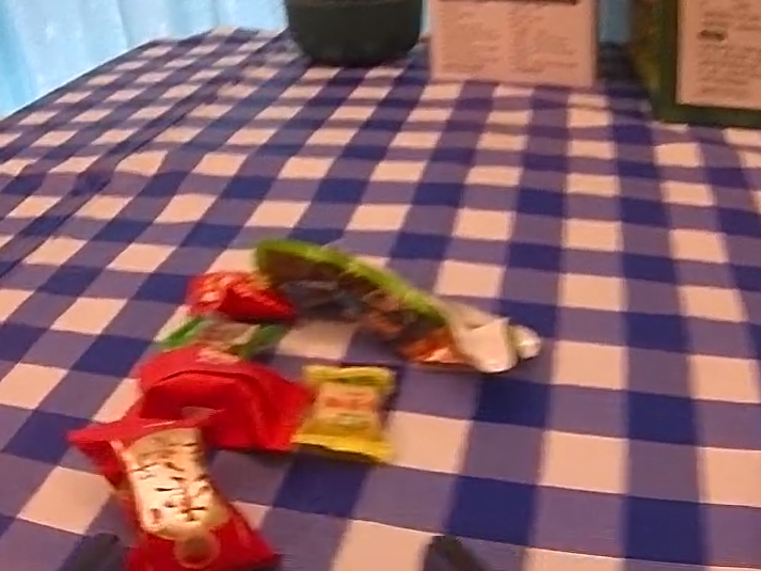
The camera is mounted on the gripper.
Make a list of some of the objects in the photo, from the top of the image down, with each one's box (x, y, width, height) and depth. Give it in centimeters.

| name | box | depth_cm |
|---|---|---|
| green snack wrapper | [255, 239, 283, 133] | 31.2 |
| small red candy | [187, 271, 110, 53] | 33.4 |
| green snack wrapper | [157, 314, 129, 45] | 31.1 |
| red candy packet | [137, 346, 177, 107] | 27.0 |
| yellow candy packet | [292, 365, 104, 98] | 26.9 |

